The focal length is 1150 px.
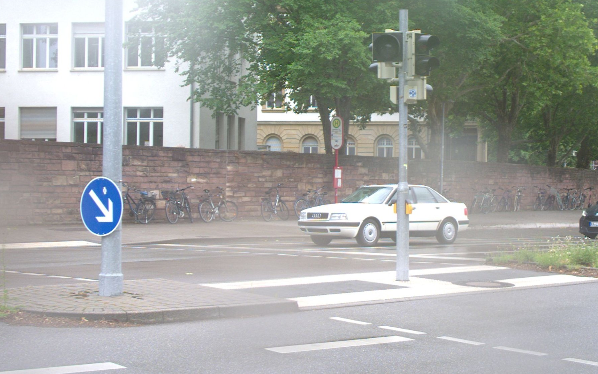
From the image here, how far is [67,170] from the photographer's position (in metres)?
31.0

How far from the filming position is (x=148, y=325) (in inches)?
413

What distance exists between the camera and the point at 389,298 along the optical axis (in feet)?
42.3

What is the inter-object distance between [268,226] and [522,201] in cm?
2357

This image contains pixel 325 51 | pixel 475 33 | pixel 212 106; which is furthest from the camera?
pixel 212 106

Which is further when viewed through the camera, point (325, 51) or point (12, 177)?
point (325, 51)

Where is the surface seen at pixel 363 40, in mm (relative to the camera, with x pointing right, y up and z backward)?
(1925, 4354, -34279)

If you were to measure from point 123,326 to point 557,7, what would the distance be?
34358mm

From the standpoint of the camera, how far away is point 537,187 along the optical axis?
54.8 metres

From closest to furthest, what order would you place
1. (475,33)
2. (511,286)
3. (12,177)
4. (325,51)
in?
(511,286), (12,177), (325,51), (475,33)

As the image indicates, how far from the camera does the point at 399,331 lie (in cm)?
1071

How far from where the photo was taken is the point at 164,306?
11.0 metres

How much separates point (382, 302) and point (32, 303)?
3871mm

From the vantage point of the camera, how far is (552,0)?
4199 centimetres

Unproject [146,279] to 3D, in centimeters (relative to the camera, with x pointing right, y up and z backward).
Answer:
(-179, -108, -1346)

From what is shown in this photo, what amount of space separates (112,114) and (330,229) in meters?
24.4

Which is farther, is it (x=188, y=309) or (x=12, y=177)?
(x=12, y=177)

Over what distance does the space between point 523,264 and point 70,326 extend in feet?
27.3

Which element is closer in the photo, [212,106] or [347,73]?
[347,73]

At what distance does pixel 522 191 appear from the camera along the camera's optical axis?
2095 inches

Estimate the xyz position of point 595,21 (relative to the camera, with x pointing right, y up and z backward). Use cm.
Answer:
(1100, 609, -4261)

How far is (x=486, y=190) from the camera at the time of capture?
47.0 meters

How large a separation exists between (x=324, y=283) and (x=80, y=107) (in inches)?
1374
